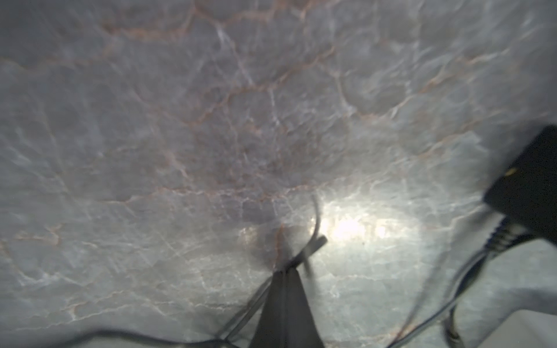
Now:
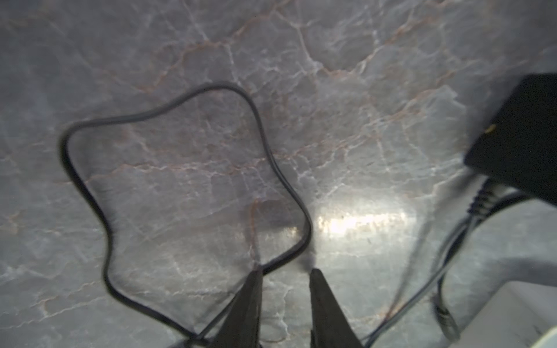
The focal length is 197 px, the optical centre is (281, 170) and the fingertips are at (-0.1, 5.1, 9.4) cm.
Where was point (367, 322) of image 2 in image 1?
[378, 340]
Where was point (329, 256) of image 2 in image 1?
[347, 279]
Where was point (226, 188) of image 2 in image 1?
[256, 213]
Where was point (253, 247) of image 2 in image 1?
[276, 267]
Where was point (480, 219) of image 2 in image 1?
[495, 254]
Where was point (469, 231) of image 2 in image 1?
[485, 264]
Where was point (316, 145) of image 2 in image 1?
[344, 179]
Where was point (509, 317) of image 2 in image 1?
[517, 345]
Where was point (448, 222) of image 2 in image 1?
[464, 253]
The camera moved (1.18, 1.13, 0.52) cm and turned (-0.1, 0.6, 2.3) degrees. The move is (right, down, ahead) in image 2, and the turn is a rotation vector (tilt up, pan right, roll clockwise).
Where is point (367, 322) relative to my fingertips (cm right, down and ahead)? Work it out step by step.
In image 1: (378, 340)
Lens distortion: small
Without the rotation = (378, 340) rotated by (0.1, -0.6, -2.3) degrees = (382, 335)
Disparity in x = 382 − 367 = 15 px
Pixels from centre = 382 − 281 = 101 px
Depth = (focal length × move right − pixels from centre × move ahead) / disparity = (197 × 1.18 − 101 × 0.52) / 15 = (232.46 − 52.52) / 15 = 179.94 / 15 = 12.0 cm
Right of the camera ≈ 5.2 cm
Down from the camera ≈ 8.7 cm
From the fingertips = (right, down, depth) − fingertips = (5.2, 8.7, 12.0) − (-0.1, 5.1, 9.4) = (5.3, 3.6, 2.6) cm
Between the fingers? no
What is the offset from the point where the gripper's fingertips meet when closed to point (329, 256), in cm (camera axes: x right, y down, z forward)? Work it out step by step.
In image 1: (347, 279)
Lens distortion: small
Without the rotation = (347, 279) rotated by (0.1, -0.6, -2.3) degrees = (349, 275)
Disparity in x = 349 − 329 = 20 px
Pixels from centre = 349 − 281 = 68 px
Depth = (focal length × move right − pixels from centre × move ahead) / disparity = (197 × 1.18 − 68 × 0.52) / 20 = (232.46 − 35.36) / 20 = 197.1 / 20 = 9.9 cm
Right of the camera ≈ 2.4 cm
Down from the camera ≈ 4.0 cm
From the fingertips = (right, down, depth) − fingertips = (2.4, 4.0, 9.9) − (-0.1, 5.1, 9.4) = (2.5, -1.1, 0.5) cm
Between the fingers? maybe
